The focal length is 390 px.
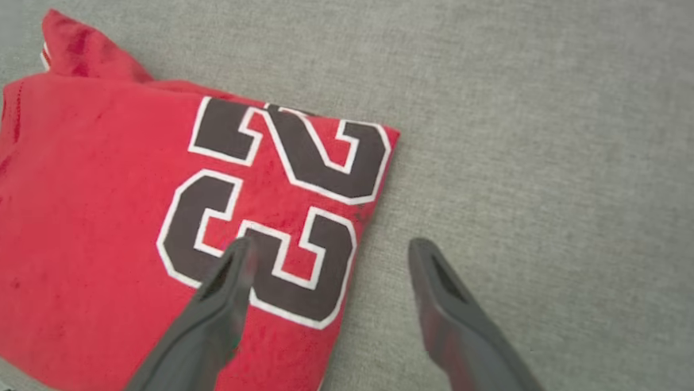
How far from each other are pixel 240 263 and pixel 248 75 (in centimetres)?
14.4

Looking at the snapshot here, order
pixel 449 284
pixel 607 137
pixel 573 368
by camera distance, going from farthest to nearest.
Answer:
pixel 607 137
pixel 573 368
pixel 449 284

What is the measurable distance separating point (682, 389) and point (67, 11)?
1.289 ft

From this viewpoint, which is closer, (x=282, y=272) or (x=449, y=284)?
(x=449, y=284)

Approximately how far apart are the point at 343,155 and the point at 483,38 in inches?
3.62

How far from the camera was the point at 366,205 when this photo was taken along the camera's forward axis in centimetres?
16.0

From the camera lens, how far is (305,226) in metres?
0.150

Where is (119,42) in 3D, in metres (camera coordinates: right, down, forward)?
(-0.142, -0.096, 0.239)

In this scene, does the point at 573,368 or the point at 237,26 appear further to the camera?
the point at 237,26

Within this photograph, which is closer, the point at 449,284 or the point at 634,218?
the point at 449,284

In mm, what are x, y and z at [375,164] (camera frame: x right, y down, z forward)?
(11, -13, 163)

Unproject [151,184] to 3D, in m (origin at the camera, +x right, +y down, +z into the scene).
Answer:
(-0.082, -0.005, 0.159)

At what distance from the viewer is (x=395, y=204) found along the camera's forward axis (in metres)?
0.172

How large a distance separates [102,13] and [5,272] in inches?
7.09

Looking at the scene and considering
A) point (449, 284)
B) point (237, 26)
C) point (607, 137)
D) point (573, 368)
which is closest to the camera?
point (449, 284)

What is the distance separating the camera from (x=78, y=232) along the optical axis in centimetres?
16.0

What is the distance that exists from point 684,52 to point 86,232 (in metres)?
0.268

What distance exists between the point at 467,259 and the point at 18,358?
0.648 feet

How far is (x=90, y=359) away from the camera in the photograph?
0.147 metres

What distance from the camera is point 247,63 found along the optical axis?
0.698ft

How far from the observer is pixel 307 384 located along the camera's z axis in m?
0.143

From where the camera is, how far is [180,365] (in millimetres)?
66

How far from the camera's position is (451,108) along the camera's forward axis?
0.594 feet
